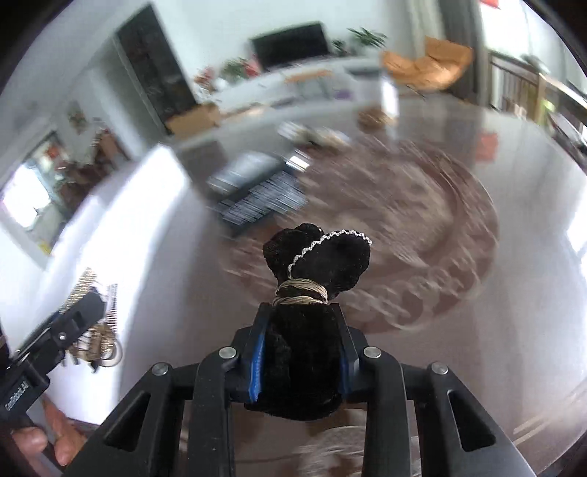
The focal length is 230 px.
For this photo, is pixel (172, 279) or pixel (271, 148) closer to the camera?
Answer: pixel (172, 279)
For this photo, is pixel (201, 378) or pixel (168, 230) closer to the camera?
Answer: pixel (201, 378)
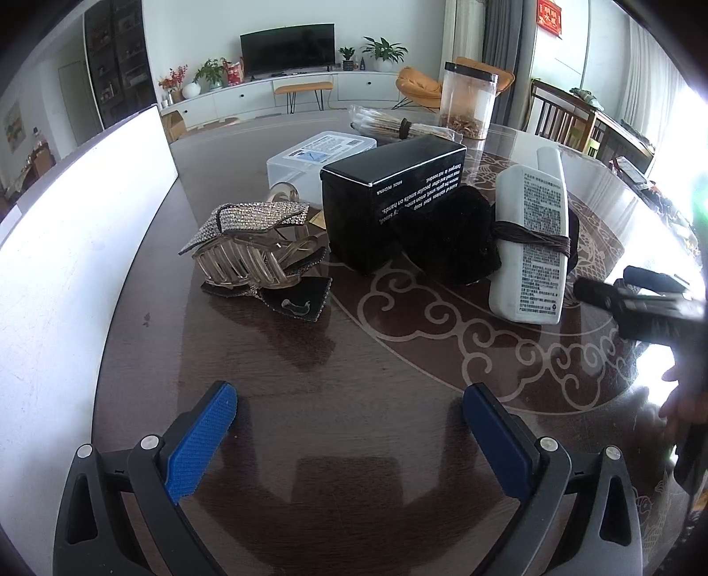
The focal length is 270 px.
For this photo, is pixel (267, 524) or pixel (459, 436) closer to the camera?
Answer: pixel (267, 524)
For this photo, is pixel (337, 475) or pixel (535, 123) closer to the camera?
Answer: pixel (337, 475)
